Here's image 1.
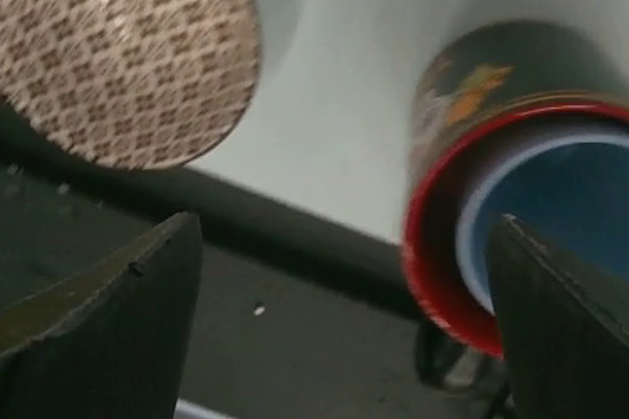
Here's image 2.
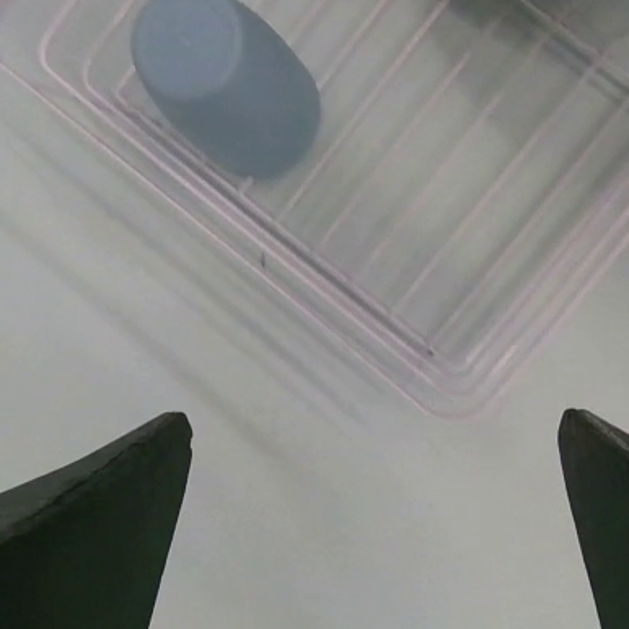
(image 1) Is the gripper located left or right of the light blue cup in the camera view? Left
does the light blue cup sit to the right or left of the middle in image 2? Left
